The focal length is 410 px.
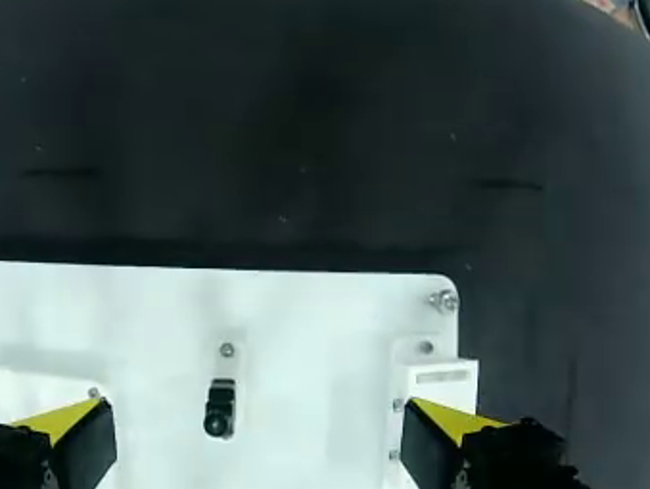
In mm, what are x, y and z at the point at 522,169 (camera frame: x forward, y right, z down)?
(185, 100, -38)

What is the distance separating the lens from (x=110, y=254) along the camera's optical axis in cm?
14.5

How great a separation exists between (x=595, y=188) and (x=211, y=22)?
0.730 feet

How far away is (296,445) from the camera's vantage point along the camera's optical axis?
13.9 cm

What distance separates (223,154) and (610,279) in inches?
8.34

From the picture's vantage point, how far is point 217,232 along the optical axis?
154 millimetres

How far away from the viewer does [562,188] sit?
18.9cm

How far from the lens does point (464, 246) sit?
0.563ft

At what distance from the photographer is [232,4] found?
17.5cm

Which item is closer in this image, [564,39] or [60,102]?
[60,102]

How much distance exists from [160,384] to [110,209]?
7.3 cm

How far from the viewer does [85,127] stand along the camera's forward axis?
15.1cm

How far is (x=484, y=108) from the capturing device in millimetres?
187

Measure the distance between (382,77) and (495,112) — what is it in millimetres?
62

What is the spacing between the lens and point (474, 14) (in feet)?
0.659

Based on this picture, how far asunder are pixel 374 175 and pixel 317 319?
0.065 m

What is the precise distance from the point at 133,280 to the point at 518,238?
0.169 m

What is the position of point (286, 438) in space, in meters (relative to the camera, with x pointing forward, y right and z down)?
(0.139, -0.013, 0.072)

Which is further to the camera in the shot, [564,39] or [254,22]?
[564,39]

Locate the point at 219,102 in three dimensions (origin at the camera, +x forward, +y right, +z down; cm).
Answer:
(16.3, -4.4, -6.2)

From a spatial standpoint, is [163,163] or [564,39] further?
[564,39]
